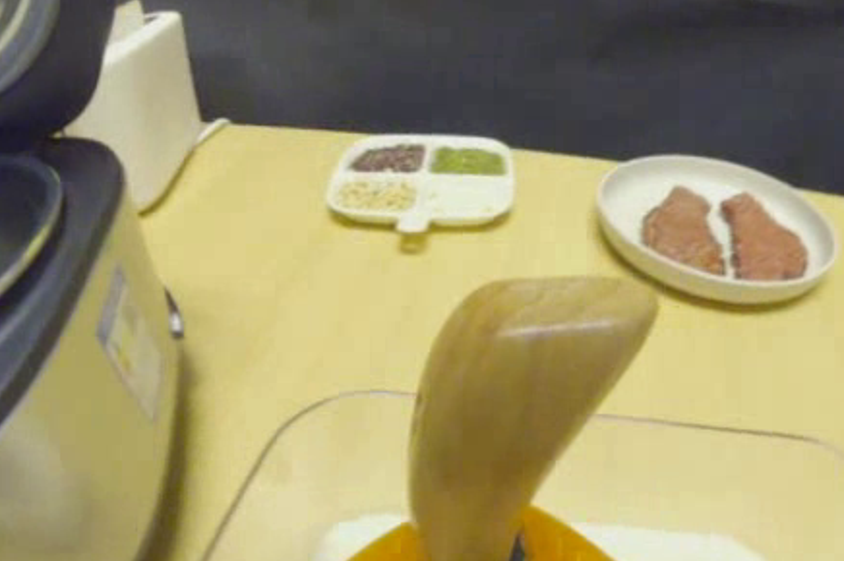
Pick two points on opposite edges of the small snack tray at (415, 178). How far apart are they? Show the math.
Physical size ≈ 16.6 cm
Opposite edges: (328, 183), (513, 183)
Size in the image = 513 - 328 = 185 px
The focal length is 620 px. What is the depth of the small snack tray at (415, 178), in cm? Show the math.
Depth = focal length × physical size / size in the image = 620 × 16.6 / 185 = 55.6 cm
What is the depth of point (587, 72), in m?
0.67
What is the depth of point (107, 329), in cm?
19.6
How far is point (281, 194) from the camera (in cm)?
54.5
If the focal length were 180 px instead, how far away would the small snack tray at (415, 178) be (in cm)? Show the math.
Depth = focal length × physical size / size in the image = 180 × 16.6 / 185 = 16.2 cm
